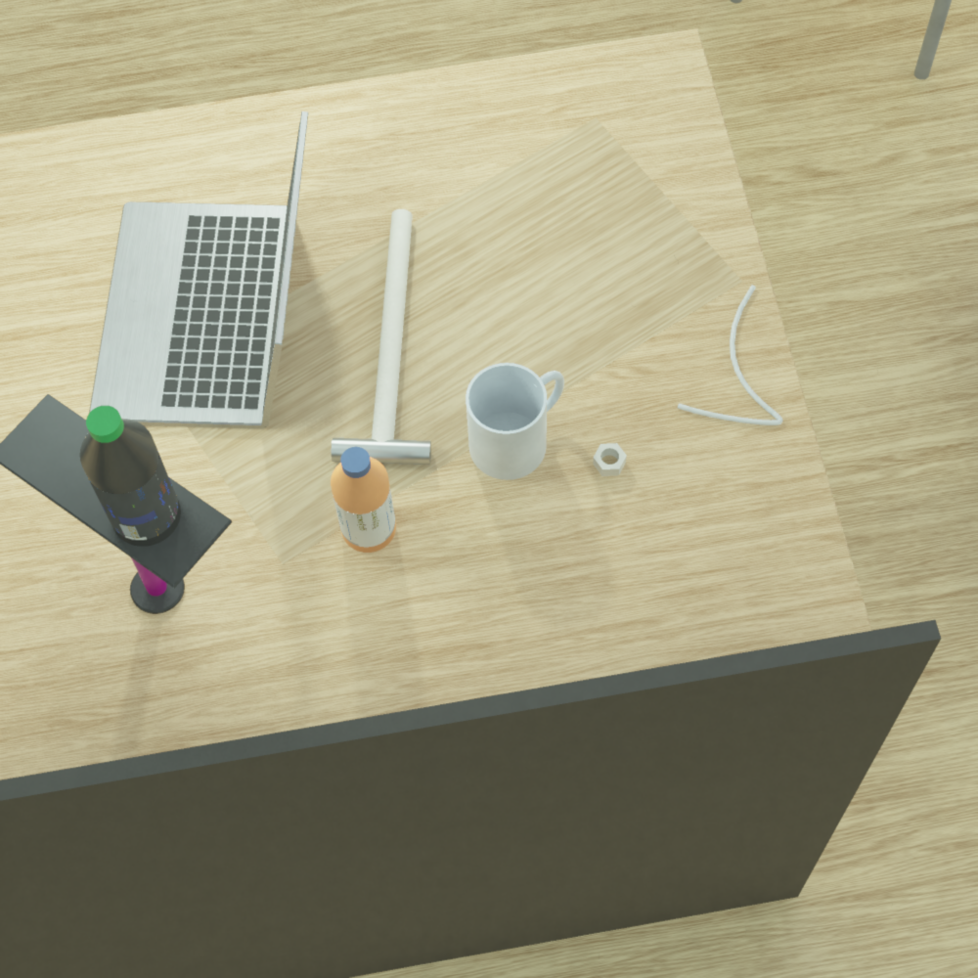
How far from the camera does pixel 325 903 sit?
7.143 feet

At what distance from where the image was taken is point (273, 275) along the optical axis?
210.5cm

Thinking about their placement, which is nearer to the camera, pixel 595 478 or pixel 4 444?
pixel 4 444

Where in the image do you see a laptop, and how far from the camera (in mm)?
(198, 310), 2085 mm

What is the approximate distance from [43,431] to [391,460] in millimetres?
409

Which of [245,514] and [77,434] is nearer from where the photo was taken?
[77,434]

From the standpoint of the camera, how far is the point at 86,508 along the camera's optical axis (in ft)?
5.600

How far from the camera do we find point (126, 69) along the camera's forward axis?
10.928 feet

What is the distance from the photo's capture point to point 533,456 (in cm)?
196.4

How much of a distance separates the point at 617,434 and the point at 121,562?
57.0 cm

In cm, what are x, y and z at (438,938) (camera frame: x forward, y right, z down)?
(245.2, -6.9, 61.9)

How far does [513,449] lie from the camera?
6.323ft

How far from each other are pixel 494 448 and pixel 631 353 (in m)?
0.236

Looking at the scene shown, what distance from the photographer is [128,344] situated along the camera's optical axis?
206.8 cm

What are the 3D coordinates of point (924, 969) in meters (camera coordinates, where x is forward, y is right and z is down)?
(2.564, 0.628, 0.693)

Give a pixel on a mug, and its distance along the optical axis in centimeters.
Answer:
(510, 410), 202.1 centimeters

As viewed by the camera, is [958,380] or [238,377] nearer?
[238,377]

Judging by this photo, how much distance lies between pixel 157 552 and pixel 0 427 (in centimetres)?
44.8

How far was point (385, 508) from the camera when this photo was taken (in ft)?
6.190
